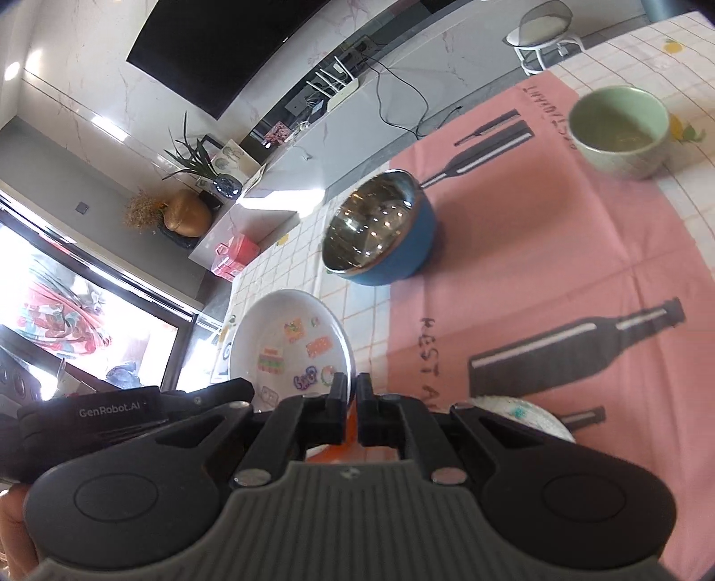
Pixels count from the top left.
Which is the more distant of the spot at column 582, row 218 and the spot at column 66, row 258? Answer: The spot at column 66, row 258.
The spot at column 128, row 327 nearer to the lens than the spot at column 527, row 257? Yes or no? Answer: No.
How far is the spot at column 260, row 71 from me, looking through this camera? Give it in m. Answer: 1.32 m.
